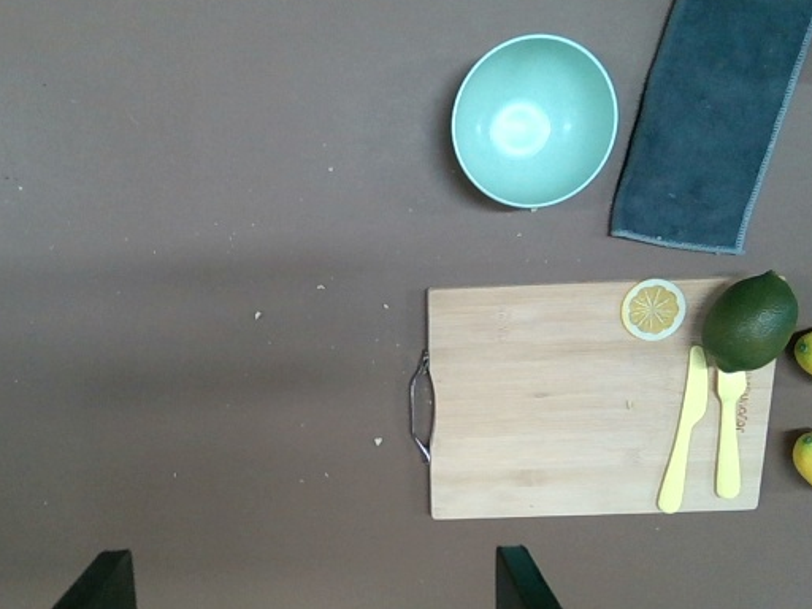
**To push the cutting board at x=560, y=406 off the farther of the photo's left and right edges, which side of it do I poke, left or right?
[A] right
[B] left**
[A]

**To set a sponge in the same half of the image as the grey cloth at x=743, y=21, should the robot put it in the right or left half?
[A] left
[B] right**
[B]

